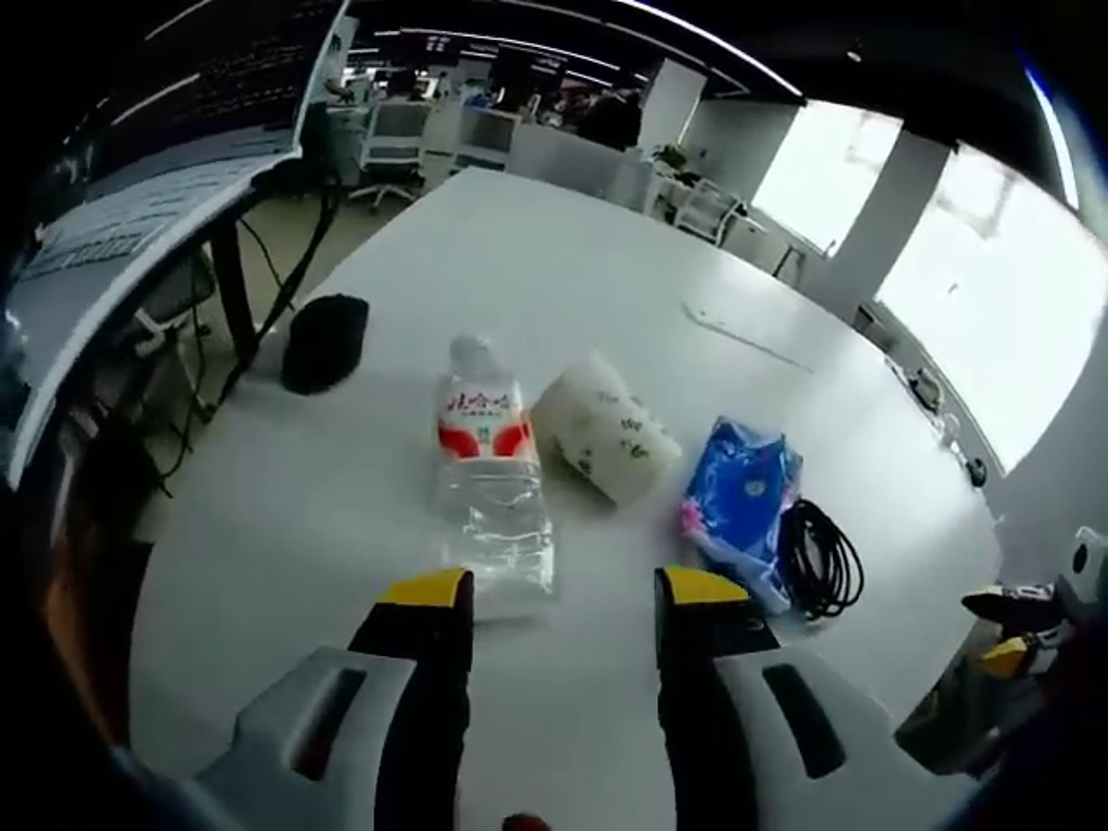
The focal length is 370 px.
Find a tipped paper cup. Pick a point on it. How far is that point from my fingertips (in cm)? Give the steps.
Where the fingertips would meet: pixel (557, 553), depth ≈ 12.4 cm
Tipped paper cup: pixel (606, 447), depth ≈ 19.7 cm
Forward = object depth - fingertip depth = 19.7 - 12.4 = 7.3 cm
Right of the fingertips ≈ 2.5 cm
Down from the fingertips ≈ -3.1 cm
Distance = √(forward² + right² + down²) = √(7.3² + 2.5² + (-3.1)²) = 8.3 cm
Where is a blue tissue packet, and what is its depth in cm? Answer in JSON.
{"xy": [745, 501], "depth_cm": 23.4}
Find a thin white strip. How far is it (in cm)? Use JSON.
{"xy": [748, 338], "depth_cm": 51.9}
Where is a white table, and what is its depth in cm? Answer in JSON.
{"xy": [572, 244], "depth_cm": 53.9}
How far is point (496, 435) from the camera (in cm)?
17.0
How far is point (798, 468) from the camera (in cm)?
28.6
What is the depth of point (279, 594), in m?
0.124
